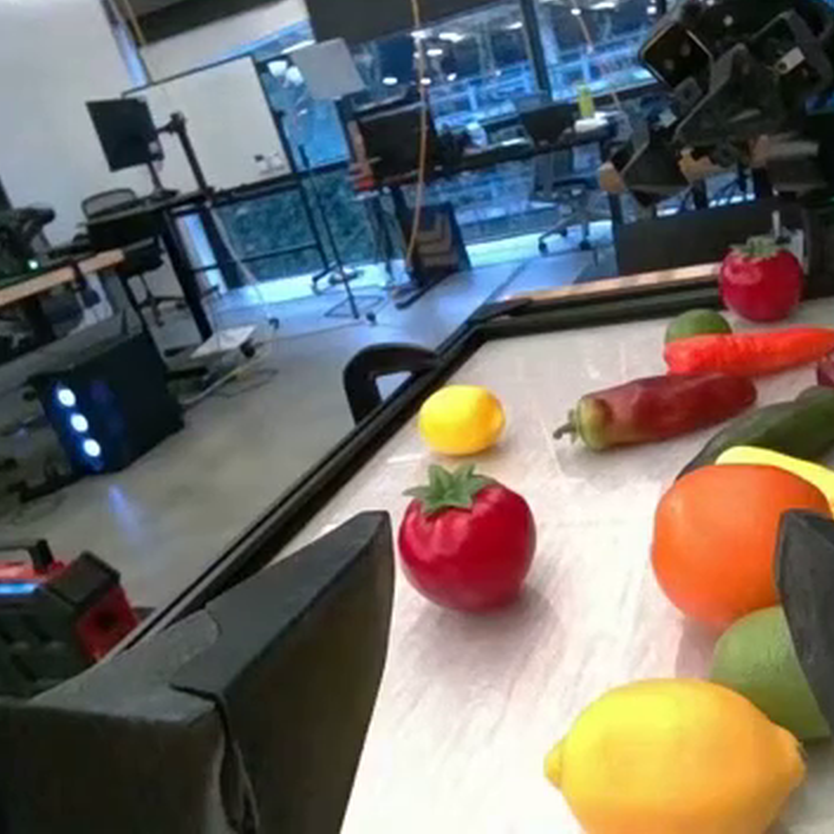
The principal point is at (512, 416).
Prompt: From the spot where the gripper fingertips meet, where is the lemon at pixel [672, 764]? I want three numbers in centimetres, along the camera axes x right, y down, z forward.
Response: (3.6, 8.3, 11.3)

